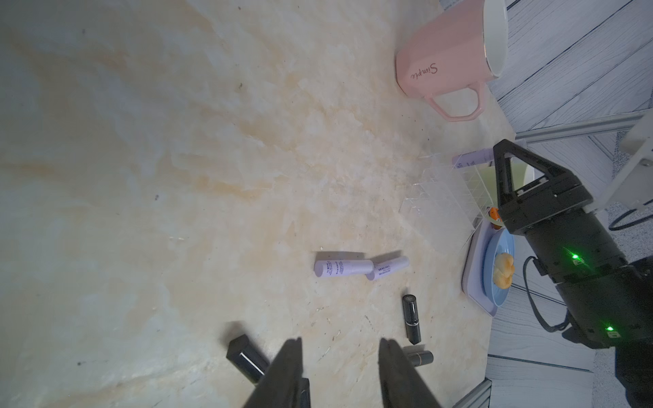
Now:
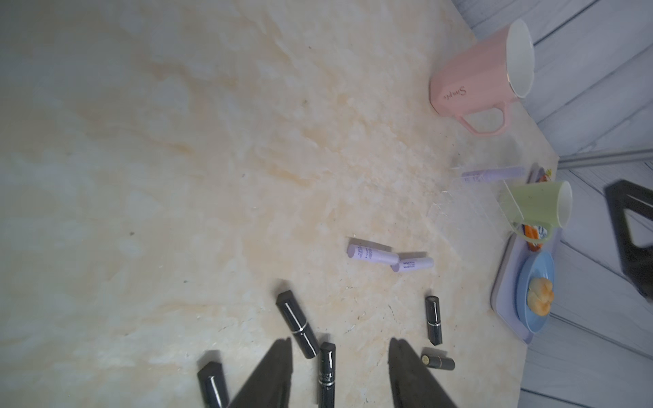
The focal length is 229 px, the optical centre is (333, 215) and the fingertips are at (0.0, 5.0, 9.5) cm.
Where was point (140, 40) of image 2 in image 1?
out of view
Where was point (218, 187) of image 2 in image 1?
[116, 218]
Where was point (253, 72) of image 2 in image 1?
[155, 45]
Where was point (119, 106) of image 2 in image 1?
out of view
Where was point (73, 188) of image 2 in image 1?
out of view
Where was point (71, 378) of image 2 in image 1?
out of view
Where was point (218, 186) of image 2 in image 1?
[116, 217]
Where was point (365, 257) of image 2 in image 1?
[336, 273]
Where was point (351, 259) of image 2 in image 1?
[320, 277]
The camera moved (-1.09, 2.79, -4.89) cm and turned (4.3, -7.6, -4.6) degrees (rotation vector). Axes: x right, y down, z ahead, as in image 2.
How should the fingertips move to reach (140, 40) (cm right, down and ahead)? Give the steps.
Match in image 1: out of view, so can't triangulate
Depth ≈ 17.5 cm
Right of the camera ≈ -14.8 cm
Down from the camera ≈ -12.6 cm
From the fingertips = (right, down, depth) − fingertips = (-14.8, -12.6, 17.5) − (0.0, 5.0, 9.5) = (-14.8, -17.6, 8.0) cm
Is that point where the fingertips would close? no
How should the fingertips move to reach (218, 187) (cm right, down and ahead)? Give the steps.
Match in image 1: (116, 218)
Lens distortion: small
With the camera's turn undone = (116, 218) rotated by (-4.3, 7.6, 4.6) degrees = (167, 220)
Parallax in x = 167 − 218 = -51 px
Pixels from centre = 167 − 333 = -166 px
Depth = (focal length × move right − pixels from centre × move ahead) ÷ parallax = (229 × (-1.09) − (-166) × (-4.89)) ÷ (-51) = (-249.61 − 811.74) ÷ (-51) = -1061.35 ÷ (-51) = 20.8 cm
Right of the camera = (x − centre x) × depth ÷ focal length = (218 − 333) × 20.8 ÷ 229 = -10.4 cm
Down from the camera = (y − centre y) × depth ÷ focal length = (187 − 215) × 20.8 ÷ 229 = -2.5 cm
From the fingertips = (right, down, depth) − fingertips = (-10.4, -2.5, 20.8) − (0.0, 5.0, 9.5) = (-10.4, -7.5, 11.3) cm
Is that point where the fingertips would close? no
